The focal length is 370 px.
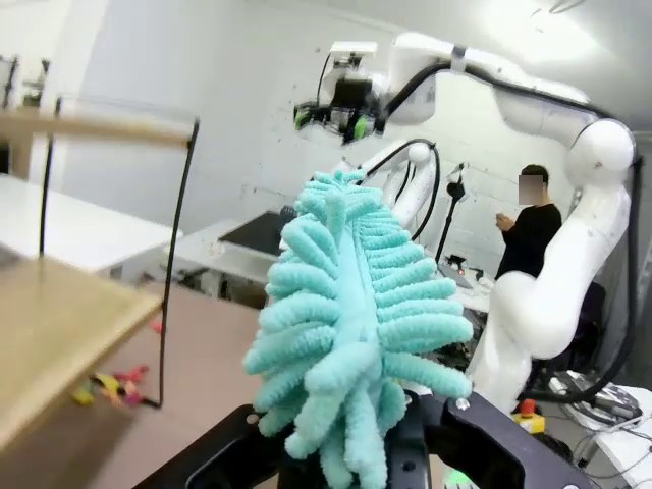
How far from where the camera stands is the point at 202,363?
0.560 meters

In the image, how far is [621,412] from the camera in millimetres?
700

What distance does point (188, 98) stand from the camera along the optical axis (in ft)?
8.077

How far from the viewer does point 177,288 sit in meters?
0.793

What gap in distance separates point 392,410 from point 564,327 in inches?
22.37

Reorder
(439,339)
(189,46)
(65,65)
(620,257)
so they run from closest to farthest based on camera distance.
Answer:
(439,339)
(65,65)
(189,46)
(620,257)

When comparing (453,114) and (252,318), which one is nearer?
(252,318)

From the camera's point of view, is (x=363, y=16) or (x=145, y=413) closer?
(x=145, y=413)

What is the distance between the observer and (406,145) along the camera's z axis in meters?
1.624

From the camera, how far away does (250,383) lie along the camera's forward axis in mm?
547

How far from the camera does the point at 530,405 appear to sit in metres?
0.727

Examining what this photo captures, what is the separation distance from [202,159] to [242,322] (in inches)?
103.26

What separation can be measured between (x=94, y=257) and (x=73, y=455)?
2.167 feet

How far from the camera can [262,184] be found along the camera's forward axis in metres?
3.086

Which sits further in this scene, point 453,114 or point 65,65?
point 453,114

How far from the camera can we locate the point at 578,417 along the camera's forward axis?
71.1cm

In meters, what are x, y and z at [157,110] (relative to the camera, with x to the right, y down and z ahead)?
(-1.100, -0.908, 2.102)

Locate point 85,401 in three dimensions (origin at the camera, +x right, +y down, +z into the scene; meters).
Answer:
(-0.313, 0.196, 0.377)

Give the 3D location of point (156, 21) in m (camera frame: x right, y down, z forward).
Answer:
(-0.979, -1.312, 1.669)

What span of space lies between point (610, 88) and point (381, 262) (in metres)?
3.882

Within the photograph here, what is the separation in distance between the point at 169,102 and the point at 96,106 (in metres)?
0.788

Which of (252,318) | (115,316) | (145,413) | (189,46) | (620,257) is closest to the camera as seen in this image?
(115,316)

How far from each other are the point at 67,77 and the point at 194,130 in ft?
5.210
